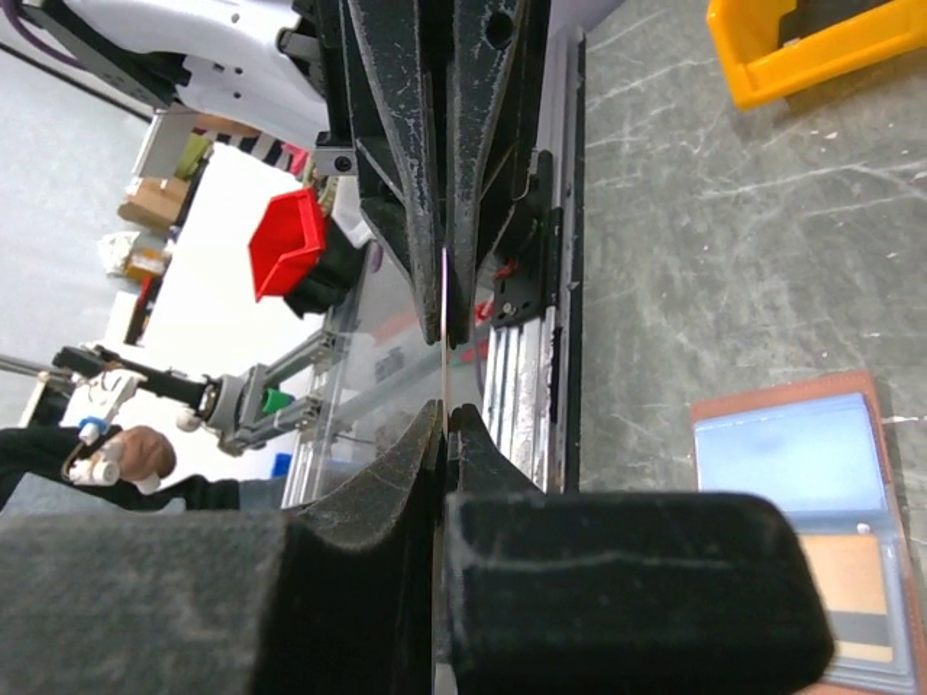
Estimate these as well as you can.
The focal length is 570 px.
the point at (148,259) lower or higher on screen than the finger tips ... Higher
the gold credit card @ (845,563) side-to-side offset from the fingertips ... Right by 18.0 cm
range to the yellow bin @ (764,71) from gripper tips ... 35.6 cm
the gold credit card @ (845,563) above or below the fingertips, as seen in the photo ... Below
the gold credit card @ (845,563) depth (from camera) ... 26.9 cm
